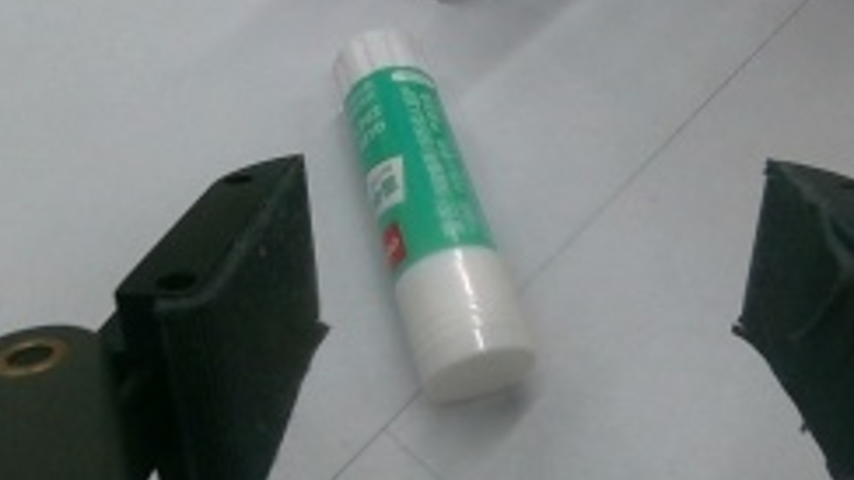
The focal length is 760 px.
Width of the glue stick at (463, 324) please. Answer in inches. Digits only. 0.9
